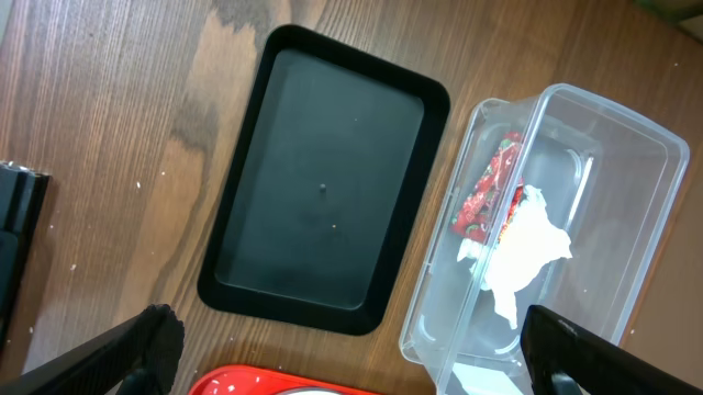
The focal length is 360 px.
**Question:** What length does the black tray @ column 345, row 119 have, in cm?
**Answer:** 29.2 centimetres.

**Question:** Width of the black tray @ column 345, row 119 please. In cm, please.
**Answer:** 20.1 centimetres.

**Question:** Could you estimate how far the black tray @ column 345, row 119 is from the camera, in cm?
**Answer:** 37.4 centimetres.

